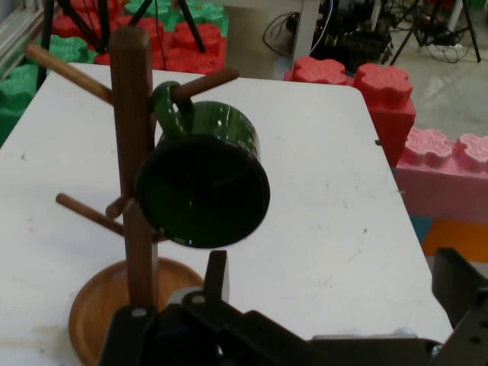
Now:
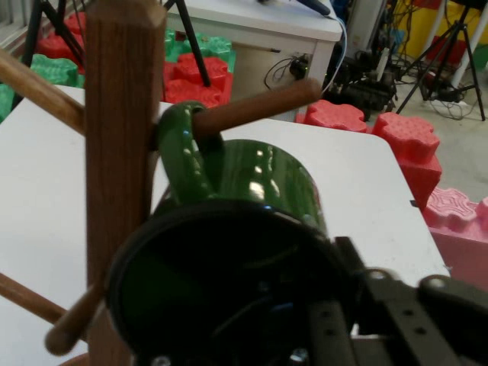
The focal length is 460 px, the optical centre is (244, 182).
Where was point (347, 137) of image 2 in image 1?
[325, 90]
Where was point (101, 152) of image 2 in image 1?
[123, 115]
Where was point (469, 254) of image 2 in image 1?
[446, 186]
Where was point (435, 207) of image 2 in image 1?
[414, 146]
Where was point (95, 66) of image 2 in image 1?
[116, 69]
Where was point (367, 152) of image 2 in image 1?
[341, 102]
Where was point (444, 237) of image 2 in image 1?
[423, 173]
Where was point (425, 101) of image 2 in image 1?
[421, 47]
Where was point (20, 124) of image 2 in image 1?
[47, 99]
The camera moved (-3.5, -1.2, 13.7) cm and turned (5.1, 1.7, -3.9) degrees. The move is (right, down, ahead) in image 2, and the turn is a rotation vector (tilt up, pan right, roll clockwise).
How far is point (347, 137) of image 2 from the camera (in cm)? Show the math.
Match in image 1: (325, 90)
Lens distortion: small
Without the rotation = (325, 90) rotated by (-5.1, -1.7, 3.9) degrees = (315, 137)
Parallax in x = 315 - 347 = -32 px
Pixels from centre = 315 - 244 = 71 px
Depth = (focal length * move right - pixels from centre * move ahead) / parallax = (460 * (-3.5) - 71 * 13.7) / (-32) = (-1610 - 972.7) / (-32) = -2582.7 / (-32) = 80.7 cm
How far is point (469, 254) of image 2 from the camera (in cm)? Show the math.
Match in image 1: (446, 186)
Lens distortion: small
Without the rotation = (446, 186) rotated by (-5.1, -1.7, 3.9) degrees = (429, 240)
Parallax in x = 429 - 469 = -40 px
Pixels from centre = 429 - 244 = 185 px
Depth = (focal length * move right - pixels from centre * move ahead) / parallax = (460 * (-3.5) - 185 * 13.7) / (-40) = (-1610 - 2534.5) / (-40) = -4144.5 / (-40) = 103.6 cm
